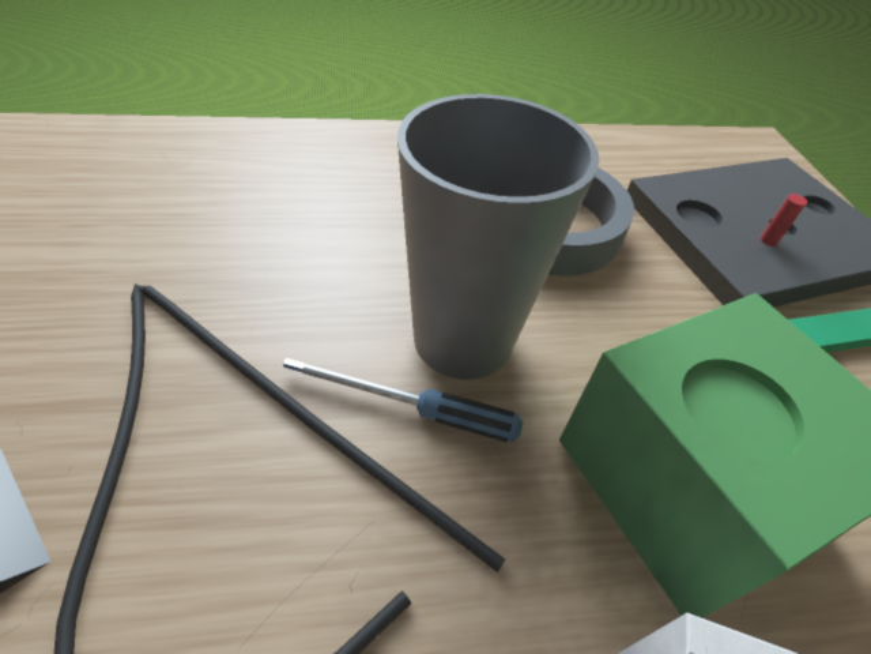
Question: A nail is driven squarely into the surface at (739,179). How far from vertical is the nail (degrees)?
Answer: 0°.

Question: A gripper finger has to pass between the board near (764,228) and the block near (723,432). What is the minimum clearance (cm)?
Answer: 6.5 cm.

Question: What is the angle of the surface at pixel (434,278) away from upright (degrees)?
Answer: 6°.

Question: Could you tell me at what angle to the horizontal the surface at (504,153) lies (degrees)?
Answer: 84°.

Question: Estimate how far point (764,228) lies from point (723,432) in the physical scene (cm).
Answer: 22.1 cm.

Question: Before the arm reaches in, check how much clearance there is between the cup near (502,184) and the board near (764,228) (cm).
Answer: 13.2 cm.

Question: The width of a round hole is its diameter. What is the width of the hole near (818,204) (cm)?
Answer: 2.2 cm.

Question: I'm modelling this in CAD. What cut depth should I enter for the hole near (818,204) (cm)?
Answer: 0.6 cm.

